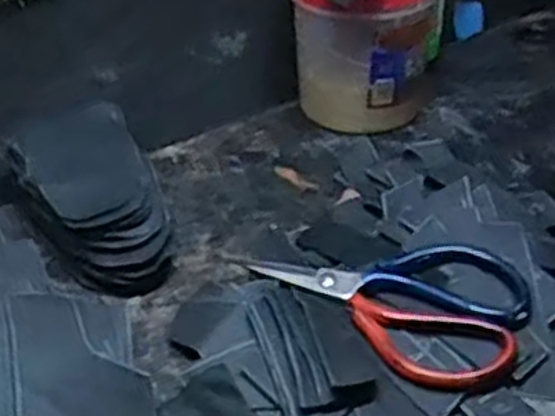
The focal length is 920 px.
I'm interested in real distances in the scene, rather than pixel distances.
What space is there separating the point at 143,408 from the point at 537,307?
0.249 m

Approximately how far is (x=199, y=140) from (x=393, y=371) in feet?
1.034

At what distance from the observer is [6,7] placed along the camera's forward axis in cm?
66.5

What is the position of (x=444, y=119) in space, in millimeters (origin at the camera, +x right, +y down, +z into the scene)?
(147, -77, 807)

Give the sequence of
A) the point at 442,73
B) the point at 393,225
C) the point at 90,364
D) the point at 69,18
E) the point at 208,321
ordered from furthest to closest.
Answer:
the point at 442,73 → the point at 69,18 → the point at 393,225 → the point at 208,321 → the point at 90,364

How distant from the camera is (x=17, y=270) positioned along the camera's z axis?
56.1cm

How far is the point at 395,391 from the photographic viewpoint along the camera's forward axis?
1.772ft

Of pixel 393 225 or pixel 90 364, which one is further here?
pixel 393 225

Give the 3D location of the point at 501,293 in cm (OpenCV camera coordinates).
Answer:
(14.2, 5.5, 58.5)

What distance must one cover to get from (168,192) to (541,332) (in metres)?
0.306

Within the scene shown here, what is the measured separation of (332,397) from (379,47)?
0.326 meters

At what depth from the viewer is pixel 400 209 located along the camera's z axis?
0.650m

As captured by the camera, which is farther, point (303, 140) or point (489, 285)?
point (303, 140)

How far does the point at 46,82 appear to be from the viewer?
0.723 metres

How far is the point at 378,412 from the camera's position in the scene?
0.523m

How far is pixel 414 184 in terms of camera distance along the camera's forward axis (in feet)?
2.167

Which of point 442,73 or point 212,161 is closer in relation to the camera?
point 212,161

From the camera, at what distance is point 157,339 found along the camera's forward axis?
588 millimetres

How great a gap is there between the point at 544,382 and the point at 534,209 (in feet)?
0.479

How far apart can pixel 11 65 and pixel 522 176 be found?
406 millimetres

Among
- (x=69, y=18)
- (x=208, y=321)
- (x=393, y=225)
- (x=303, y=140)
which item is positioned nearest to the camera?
(x=208, y=321)

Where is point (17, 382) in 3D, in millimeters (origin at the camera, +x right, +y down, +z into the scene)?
(-138, 92, 489)

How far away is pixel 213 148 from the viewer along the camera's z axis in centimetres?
77.1
